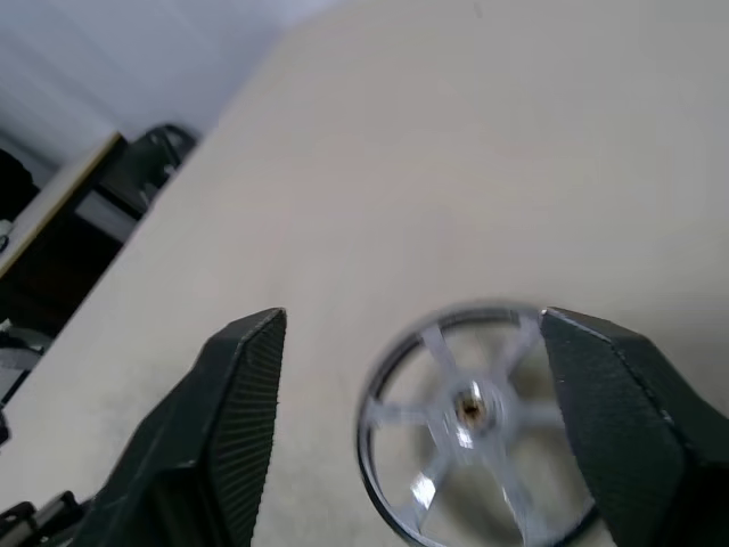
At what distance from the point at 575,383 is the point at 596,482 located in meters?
0.017

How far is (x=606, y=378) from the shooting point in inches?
2.90

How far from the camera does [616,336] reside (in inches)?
3.04

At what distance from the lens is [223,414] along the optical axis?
6.4 cm

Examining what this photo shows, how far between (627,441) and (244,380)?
0.060m

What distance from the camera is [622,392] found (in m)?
0.069

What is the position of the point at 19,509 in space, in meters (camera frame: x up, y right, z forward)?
(-0.113, -0.162, 0.212)

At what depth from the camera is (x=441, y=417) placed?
134 millimetres

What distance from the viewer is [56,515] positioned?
20.9cm

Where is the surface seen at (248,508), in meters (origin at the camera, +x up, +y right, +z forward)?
(-0.037, -0.017, 0.070)

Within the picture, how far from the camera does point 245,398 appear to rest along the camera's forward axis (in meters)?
0.073

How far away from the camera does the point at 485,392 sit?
0.130m

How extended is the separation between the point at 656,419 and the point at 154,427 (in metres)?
0.071

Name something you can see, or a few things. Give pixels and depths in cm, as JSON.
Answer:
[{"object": "spoked rotor", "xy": [473, 427], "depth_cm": 12.9}]
